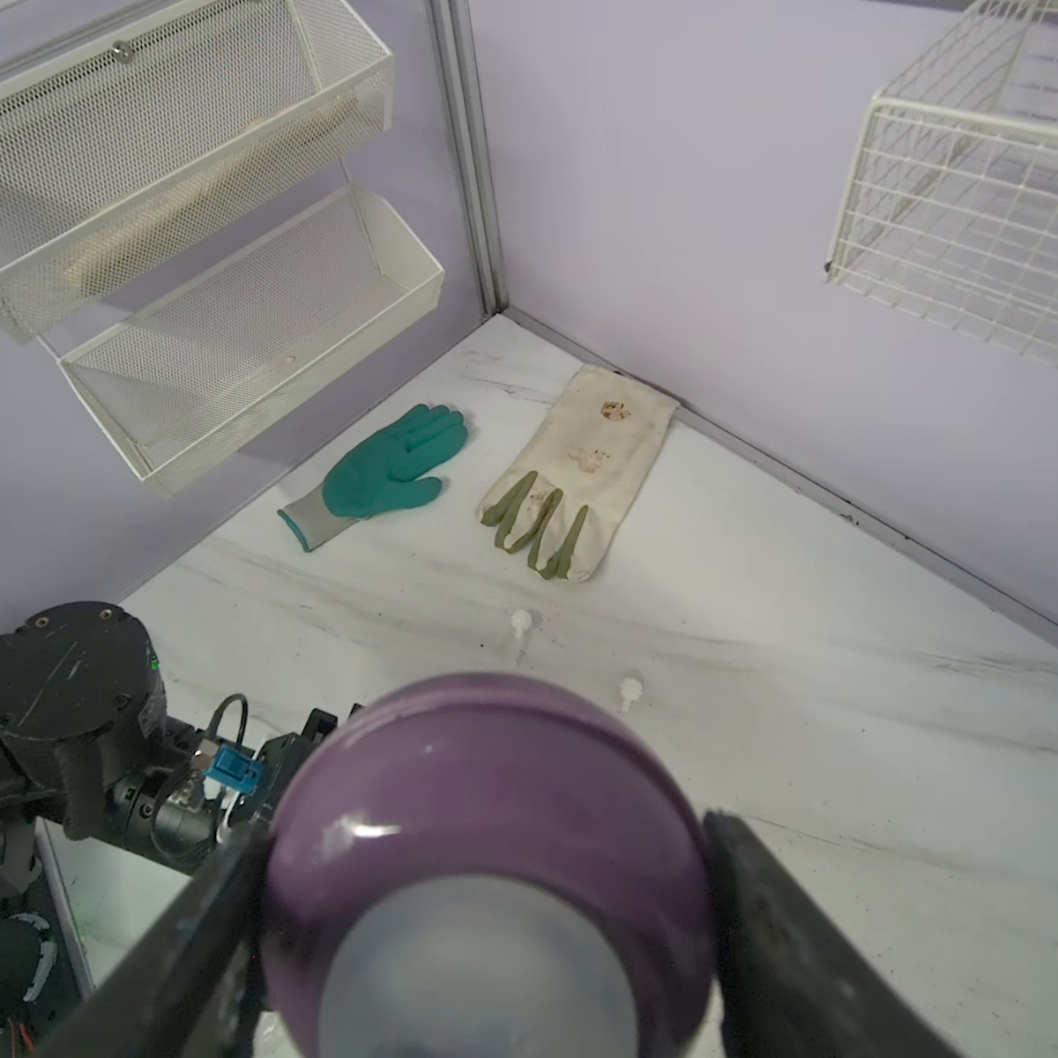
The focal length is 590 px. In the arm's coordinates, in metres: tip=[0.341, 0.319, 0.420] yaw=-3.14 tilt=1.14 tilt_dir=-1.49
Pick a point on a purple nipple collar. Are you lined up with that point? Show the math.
Purple nipple collar: at (487, 824)
Spot straight below the gripper: (485, 855)
Offset right in the picture ~ 0.005 m
Offset up in the picture ~ -0.002 m
Picture right, in the arm's axes = (cos(yaw), sin(yaw)) = (cos(-3.14), sin(-3.14)) = (-1.000, -0.002)
Picture up, in the arm's axes = (-sin(yaw), cos(yaw)) = (0.002, -1.000)
Move = offset right * picture right + offset up * picture up = 0.005 * (-1.000, -0.002) + (-0.002) * (0.002, -1.000) = (-0.005, 0.002) m
Goal = tip + move = (0.341, 0.319) + (-0.005, 0.002) = (0.336, 0.321) m
Length of the move = sqrt((-0.005)**2 + 0.002**2) = 0.005 m
Lined up (within 0.02 m)? 0.005 < 0.02, so yes
